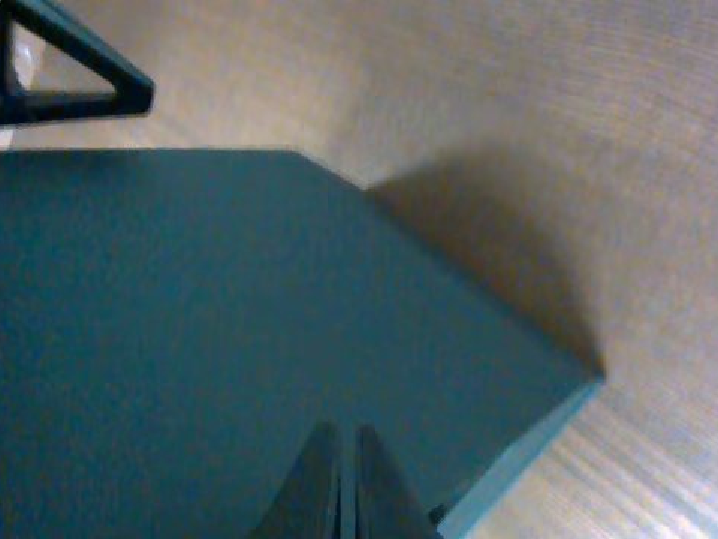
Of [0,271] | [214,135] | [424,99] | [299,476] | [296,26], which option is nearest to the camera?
[299,476]

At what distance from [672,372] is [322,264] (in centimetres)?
18.0

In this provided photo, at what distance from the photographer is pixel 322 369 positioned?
0.535 feet

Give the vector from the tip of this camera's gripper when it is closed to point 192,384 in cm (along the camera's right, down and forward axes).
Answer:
(-4.5, -0.2, 4.3)

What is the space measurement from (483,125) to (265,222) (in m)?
0.166

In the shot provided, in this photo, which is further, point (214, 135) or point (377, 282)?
point (214, 135)

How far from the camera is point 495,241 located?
0.299m

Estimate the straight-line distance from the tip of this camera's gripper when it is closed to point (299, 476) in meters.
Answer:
0.027

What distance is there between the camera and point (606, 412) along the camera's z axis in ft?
0.835

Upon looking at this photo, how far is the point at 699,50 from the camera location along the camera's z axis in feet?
0.828

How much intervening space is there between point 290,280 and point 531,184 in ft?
0.556

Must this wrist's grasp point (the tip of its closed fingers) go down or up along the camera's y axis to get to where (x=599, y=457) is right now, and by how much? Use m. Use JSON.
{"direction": "down", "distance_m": 0.063}

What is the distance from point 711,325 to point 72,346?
26.9 cm

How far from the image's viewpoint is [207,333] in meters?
0.157

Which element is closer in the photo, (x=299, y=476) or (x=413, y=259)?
(x=299, y=476)

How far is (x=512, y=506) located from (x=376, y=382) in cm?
16.3

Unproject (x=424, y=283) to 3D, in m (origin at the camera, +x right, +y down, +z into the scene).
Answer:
(0.032, 0.007, 0.245)

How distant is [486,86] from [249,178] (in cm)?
16.8

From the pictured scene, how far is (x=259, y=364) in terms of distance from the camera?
0.506 ft

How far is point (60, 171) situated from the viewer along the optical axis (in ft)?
0.656

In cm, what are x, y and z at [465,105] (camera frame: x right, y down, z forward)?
(7.1, -10.8, 32.2)

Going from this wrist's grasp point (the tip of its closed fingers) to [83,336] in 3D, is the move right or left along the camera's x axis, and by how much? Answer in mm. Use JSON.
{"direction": "left", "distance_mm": 77}

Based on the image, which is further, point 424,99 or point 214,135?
point 214,135

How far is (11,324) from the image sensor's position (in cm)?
13.3

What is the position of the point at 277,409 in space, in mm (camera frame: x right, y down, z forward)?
(-24, 41, 142)

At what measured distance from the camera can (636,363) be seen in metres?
0.250

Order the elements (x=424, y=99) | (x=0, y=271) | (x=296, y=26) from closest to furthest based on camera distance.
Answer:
1. (x=0, y=271)
2. (x=424, y=99)
3. (x=296, y=26)
